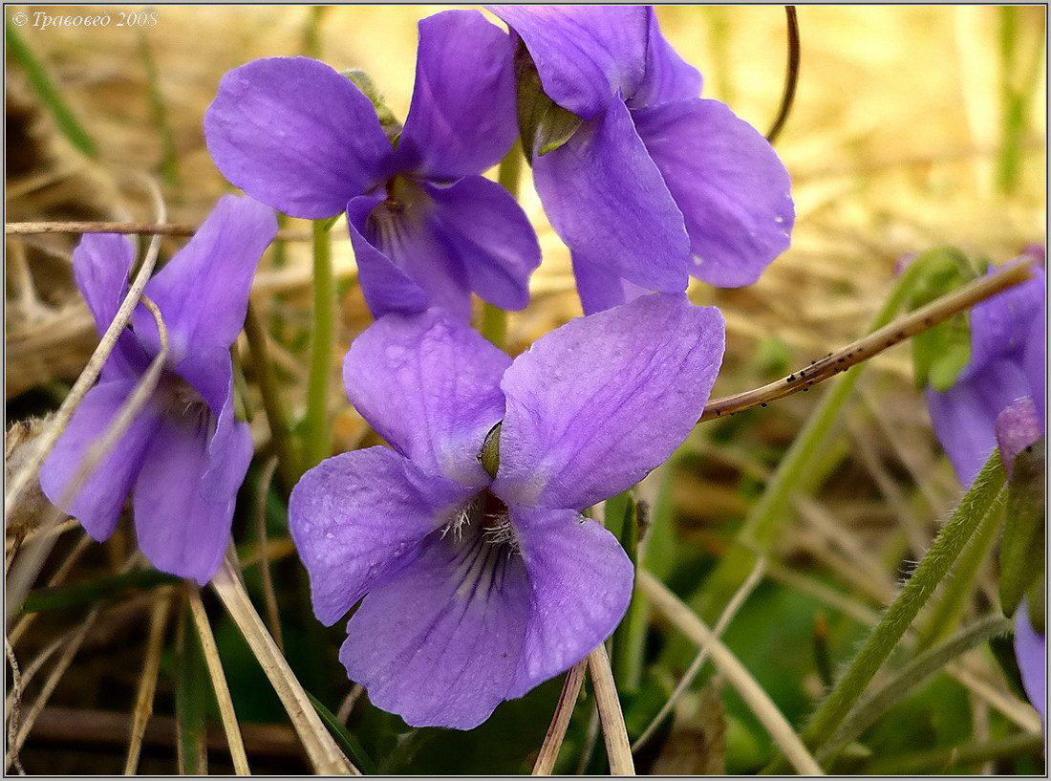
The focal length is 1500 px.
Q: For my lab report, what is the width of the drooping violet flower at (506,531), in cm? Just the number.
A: 2.3
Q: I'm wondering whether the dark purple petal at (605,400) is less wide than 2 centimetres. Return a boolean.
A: true
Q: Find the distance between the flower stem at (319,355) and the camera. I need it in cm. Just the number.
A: 8.7
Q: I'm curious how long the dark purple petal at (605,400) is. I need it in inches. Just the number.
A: 0.5
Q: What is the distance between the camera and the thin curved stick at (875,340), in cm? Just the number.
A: 7.3
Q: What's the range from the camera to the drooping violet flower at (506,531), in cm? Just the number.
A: 7.3
